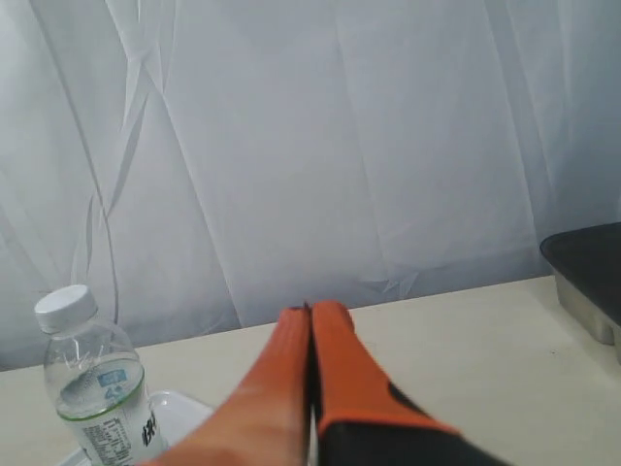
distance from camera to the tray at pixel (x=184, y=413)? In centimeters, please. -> Somewhere near 55.6 cm.
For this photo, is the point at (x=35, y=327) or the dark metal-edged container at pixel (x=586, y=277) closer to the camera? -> The dark metal-edged container at pixel (x=586, y=277) is nearer.
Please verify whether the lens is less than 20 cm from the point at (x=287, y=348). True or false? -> True.
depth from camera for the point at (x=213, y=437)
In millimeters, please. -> Maybe 66 mm.
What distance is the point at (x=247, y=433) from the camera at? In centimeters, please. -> 6.7 cm.
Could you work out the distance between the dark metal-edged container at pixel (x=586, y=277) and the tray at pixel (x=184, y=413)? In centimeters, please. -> ~47.1 cm
